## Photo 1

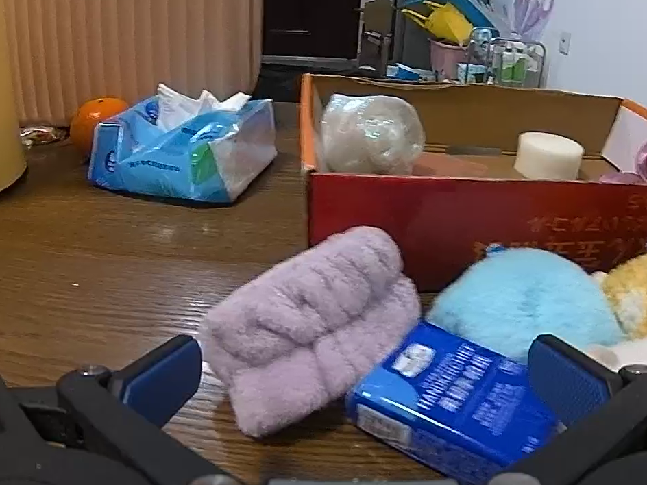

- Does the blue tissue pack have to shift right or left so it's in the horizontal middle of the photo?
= left
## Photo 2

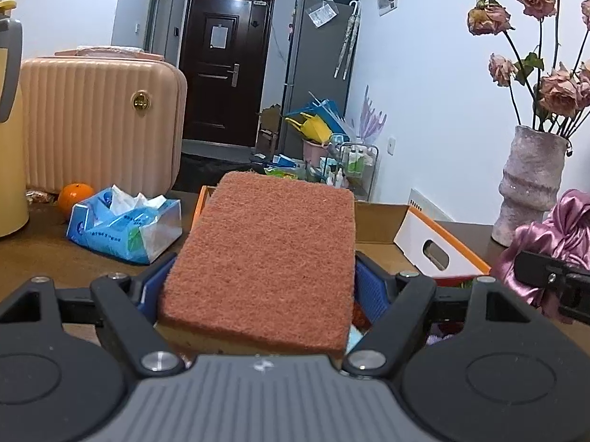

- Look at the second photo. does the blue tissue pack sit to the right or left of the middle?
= left
